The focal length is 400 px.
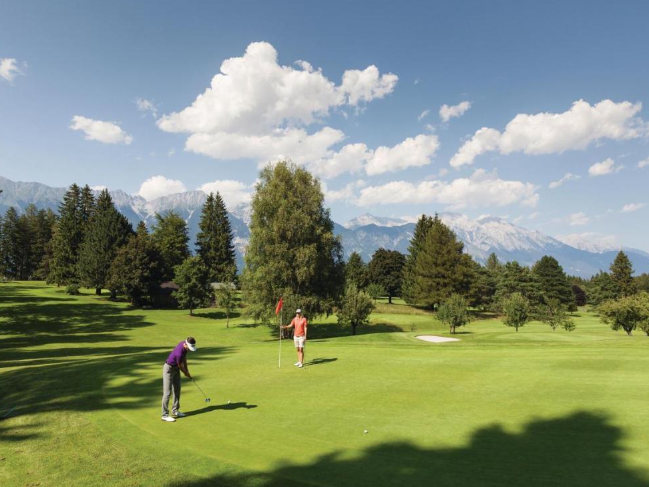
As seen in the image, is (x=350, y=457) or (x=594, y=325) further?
(x=594, y=325)

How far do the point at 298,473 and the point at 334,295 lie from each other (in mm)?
34593

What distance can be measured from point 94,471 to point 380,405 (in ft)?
23.2

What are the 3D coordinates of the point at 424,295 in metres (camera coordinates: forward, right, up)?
(78.78, 19.77, -10.35)

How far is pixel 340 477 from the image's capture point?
724 cm

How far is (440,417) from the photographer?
1015cm

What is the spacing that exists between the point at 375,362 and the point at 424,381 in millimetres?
3739

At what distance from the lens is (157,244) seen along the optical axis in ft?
262

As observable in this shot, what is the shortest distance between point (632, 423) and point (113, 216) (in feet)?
272

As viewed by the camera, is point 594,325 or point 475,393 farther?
point 594,325

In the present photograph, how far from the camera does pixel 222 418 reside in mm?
10832

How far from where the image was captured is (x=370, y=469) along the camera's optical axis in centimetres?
753

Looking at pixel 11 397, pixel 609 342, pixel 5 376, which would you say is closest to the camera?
pixel 11 397

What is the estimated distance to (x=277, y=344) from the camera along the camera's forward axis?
28.5m

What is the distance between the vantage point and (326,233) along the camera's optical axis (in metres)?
41.8

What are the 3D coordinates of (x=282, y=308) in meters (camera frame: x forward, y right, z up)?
(38.38, -4.08, -6.32)

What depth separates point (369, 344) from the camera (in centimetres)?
2533

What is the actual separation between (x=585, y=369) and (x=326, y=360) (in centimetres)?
1025

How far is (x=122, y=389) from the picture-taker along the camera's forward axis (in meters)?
14.4

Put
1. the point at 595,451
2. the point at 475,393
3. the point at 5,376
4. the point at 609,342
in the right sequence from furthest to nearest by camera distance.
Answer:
1. the point at 609,342
2. the point at 5,376
3. the point at 475,393
4. the point at 595,451

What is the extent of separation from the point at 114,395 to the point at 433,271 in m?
71.1

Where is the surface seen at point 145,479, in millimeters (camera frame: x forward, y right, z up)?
(7707, -3463, -4588)

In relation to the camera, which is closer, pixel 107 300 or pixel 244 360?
pixel 244 360
